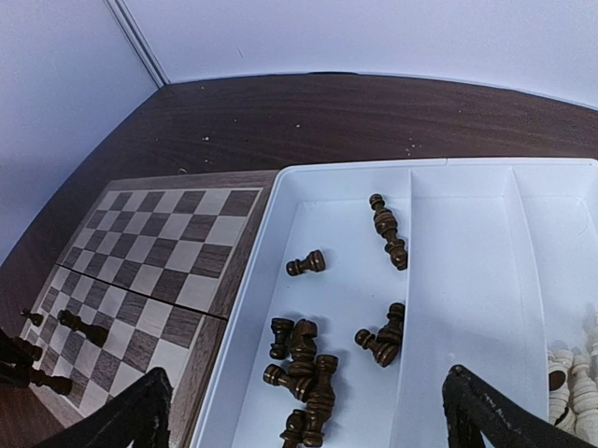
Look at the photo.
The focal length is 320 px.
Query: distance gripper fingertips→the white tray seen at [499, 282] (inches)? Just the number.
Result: 6.2
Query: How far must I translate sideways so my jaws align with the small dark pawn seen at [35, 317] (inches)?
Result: 11.9 to the left
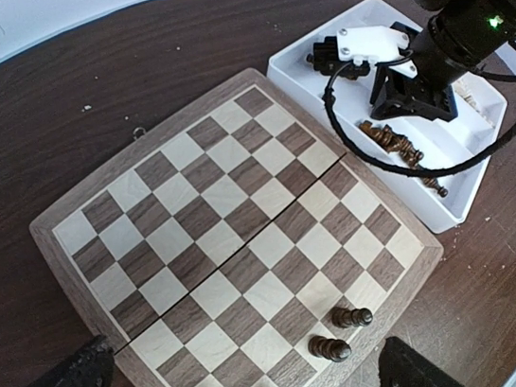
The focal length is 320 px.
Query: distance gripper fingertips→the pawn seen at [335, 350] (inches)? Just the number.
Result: 4.8
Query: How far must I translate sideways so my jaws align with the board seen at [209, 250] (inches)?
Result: 1.2 to the left
